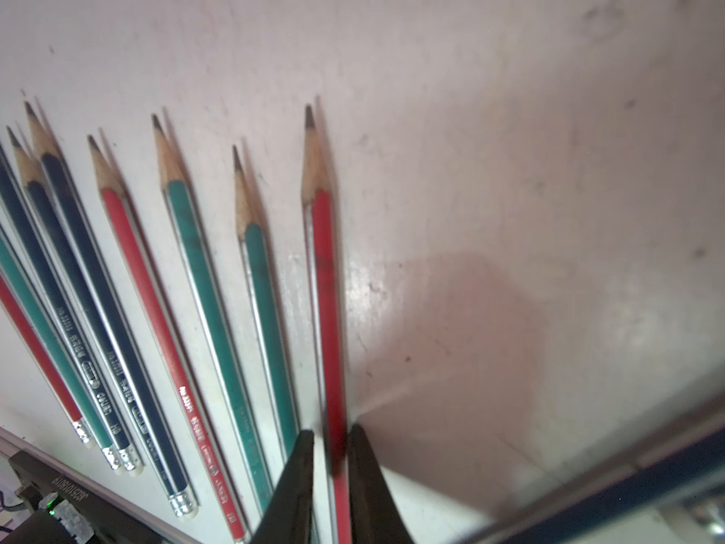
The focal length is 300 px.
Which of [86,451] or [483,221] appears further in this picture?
[86,451]

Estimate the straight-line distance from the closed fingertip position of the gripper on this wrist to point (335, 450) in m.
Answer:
0.002

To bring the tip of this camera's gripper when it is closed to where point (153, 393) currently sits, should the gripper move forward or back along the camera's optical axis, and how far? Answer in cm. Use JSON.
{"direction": "forward", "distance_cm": 3.8}

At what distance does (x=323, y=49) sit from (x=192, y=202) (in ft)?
0.18

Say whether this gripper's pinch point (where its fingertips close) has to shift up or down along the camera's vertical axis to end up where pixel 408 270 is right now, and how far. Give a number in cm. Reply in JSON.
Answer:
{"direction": "up", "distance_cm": 5.1}

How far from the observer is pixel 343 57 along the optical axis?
61 mm

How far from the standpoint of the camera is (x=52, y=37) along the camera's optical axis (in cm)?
8.4

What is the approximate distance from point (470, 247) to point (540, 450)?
5.0 centimetres

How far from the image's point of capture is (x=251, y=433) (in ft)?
0.37

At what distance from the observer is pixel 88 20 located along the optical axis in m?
0.08

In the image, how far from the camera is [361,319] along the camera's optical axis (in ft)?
0.27

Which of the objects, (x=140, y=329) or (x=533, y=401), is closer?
(x=533, y=401)

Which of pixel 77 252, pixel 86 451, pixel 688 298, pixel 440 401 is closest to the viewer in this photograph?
pixel 688 298

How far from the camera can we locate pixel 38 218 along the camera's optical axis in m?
0.11

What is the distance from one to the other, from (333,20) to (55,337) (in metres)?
0.20

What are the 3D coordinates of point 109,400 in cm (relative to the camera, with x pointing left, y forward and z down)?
(13.7, 15.2, 6.5)

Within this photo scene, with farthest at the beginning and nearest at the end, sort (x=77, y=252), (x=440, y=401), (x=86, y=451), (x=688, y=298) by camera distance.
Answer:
(x=86, y=451) > (x=77, y=252) > (x=440, y=401) > (x=688, y=298)

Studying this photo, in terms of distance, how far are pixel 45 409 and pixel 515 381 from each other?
0.970 ft

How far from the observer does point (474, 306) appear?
0.07 m

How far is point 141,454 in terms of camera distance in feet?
0.54

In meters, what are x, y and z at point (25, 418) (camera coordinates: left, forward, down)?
(0.275, 0.222, 0.111)

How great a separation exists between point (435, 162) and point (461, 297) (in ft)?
0.09

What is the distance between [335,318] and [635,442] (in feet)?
0.22

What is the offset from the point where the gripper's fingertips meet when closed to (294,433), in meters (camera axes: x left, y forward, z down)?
(0.015, 0.008, 0.001)

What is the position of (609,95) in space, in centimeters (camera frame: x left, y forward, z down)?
(-3.8, 5.2, -2.6)

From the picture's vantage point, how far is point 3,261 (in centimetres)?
13.7
